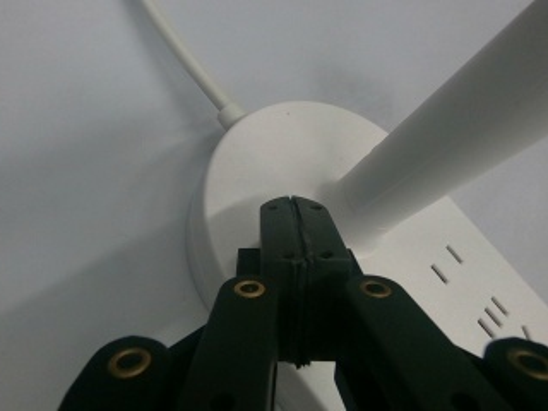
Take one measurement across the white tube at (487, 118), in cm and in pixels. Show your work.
Actual span: about 2.1 cm
Opposite edges: (459, 70), (509, 156)
Span in the image = sqrt((509 - 459)^2 + (156 - 70)^2) = 99 px
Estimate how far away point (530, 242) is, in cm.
20.6
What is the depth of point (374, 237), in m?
0.113
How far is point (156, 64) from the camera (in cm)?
16.7
